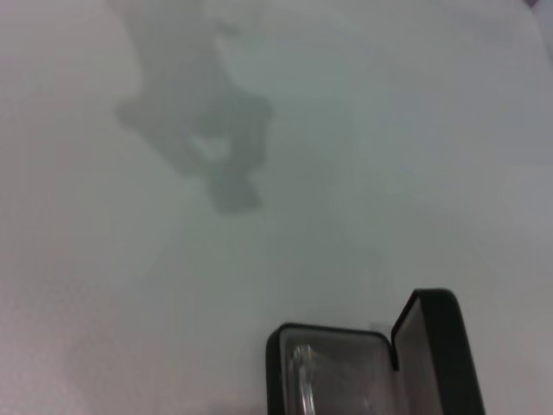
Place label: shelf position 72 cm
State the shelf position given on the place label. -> 72 cm
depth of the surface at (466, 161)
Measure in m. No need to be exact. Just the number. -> 0.41
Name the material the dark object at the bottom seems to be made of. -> Probably plastic
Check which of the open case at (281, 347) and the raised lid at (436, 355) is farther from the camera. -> open case
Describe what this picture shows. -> An open black case with a grey interior sits at the bottom of the view on a pale surface, with a blurry shadow cast above it.
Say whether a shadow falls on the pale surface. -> Yes, a shadow is visible.
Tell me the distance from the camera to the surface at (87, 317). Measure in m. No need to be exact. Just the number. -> 0.23
